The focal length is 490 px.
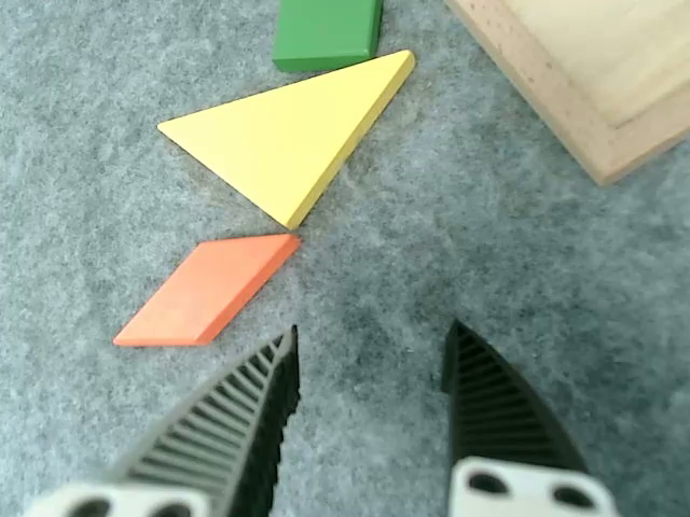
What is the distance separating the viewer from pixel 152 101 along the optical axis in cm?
19.7

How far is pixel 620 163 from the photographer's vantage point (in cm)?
13.0

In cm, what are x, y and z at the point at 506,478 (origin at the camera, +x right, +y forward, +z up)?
(2.6, 7.7, -3.5)

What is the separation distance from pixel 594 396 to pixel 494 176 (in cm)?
6.8

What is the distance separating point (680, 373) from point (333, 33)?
14.3 cm

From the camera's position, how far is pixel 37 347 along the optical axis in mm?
193

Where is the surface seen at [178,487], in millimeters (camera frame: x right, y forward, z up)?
(-26, 78, -36)

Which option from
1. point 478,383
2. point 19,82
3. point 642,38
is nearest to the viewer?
point 478,383

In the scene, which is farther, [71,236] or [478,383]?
[71,236]

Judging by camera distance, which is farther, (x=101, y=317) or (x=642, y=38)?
(x=101, y=317)

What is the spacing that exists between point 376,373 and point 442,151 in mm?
72

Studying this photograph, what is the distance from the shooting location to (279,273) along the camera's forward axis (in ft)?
0.54

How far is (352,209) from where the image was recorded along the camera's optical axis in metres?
0.16

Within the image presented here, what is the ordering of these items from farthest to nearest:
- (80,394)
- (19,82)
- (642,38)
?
(19,82), (80,394), (642,38)

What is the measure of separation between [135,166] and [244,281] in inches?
2.94

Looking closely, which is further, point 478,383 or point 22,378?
point 22,378

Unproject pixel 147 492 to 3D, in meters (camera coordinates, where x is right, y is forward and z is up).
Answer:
(-0.030, 0.074, -0.035)

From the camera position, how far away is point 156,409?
0.561 ft

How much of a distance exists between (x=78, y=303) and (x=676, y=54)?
0.22 m

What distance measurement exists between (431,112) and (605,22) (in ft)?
0.18

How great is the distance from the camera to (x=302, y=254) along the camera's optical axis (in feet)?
0.54

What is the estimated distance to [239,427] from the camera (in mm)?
91

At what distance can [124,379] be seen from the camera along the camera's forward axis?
177 millimetres
